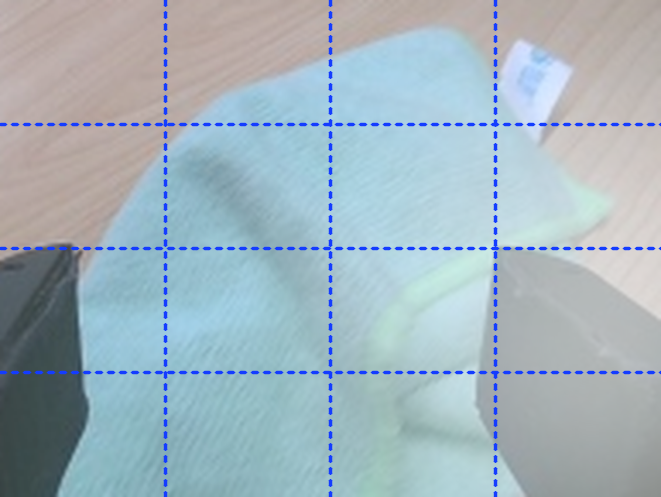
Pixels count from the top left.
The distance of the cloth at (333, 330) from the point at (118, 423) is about 5 cm.
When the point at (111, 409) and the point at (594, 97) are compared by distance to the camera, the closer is the point at (111, 409).
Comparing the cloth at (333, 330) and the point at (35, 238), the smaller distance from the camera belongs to the cloth at (333, 330).
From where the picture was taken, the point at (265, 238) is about 19 cm away.
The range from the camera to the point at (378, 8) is 29 cm.
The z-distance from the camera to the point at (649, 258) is 23 cm.
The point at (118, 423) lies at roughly 15 cm from the camera.
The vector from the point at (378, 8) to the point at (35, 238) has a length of 16 cm.
